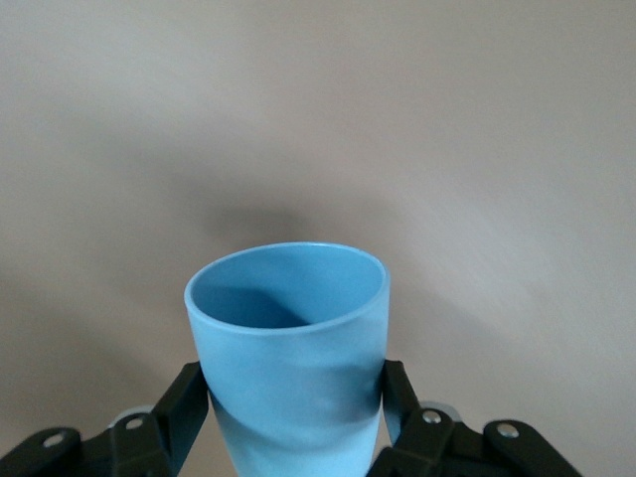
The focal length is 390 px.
Tell me how far into the scene the spot at (298, 353) sits, measured from the camera. Answer in inches.
4.6 inches.
Tell me how far into the scene the spot at (450, 249) sits, measured from the camera. Answer in inches.
9.7 inches.
Tell me how far into the scene the cup near (290, 368) sits, measured from the camera. Answer in inches.
4.7 inches.
Tell me how far into the scene the spot at (387, 248) sits, measured from the camera. Answer in inches.
10.0 inches.
Tell me how far into the scene the spot at (261, 90) sits, measured from the camera. Answer in inches.
10.3 inches.
Tell me how far into the scene the spot at (101, 291) sits, measured from the camera. Answer in inches.
11.2 inches.
For this image, determine the depth of the spot at (506, 427). Answer in inches.
4.1 inches.
please estimate depth for the spot at (272, 285)
Answer in inches.
7.2 inches.
